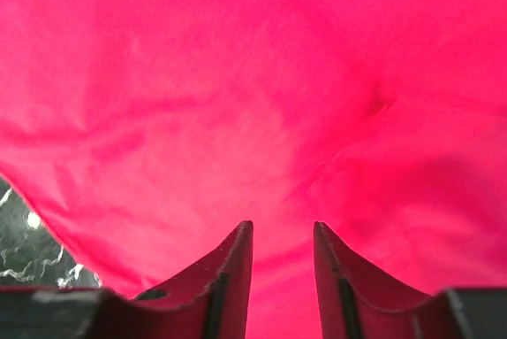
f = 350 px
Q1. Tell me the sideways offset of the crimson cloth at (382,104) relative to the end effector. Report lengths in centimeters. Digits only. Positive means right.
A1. 5.0

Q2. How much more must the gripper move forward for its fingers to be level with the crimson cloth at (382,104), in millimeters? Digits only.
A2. 60

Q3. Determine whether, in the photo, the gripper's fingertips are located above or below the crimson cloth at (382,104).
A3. below

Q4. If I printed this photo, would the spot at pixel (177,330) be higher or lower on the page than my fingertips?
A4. lower

